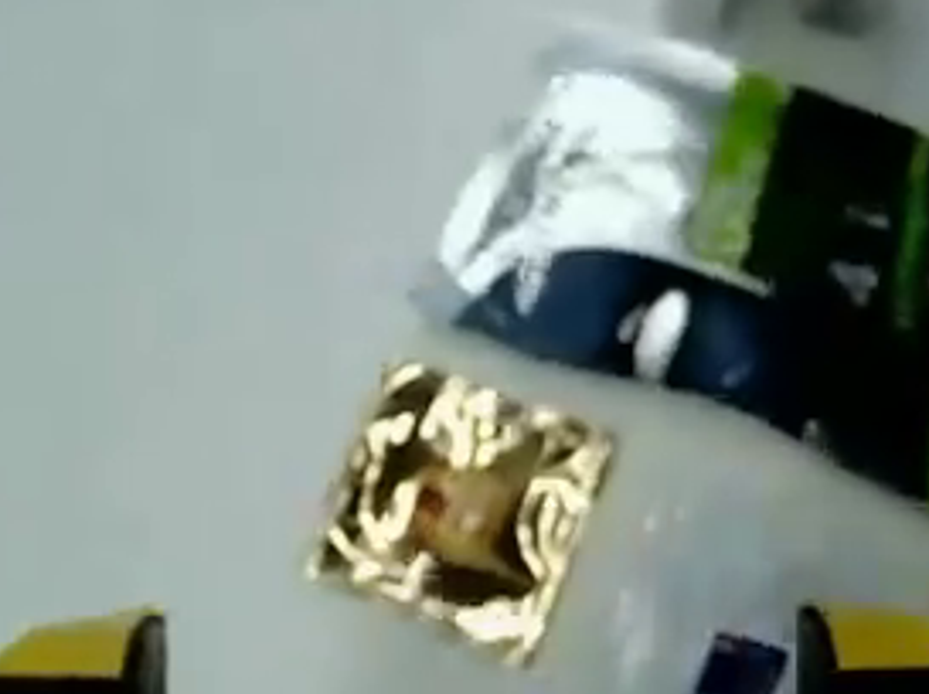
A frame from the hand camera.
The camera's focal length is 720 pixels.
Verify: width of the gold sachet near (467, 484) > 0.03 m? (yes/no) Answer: Yes.
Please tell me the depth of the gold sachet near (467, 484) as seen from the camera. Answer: I'd estimate 180 mm.
